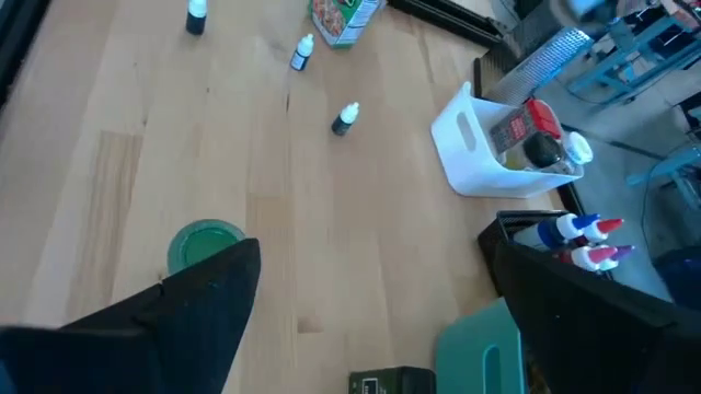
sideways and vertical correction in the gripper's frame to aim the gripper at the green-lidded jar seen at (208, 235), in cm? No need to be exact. 9 left; 4 down
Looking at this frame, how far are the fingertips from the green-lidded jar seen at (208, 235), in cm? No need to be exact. 13
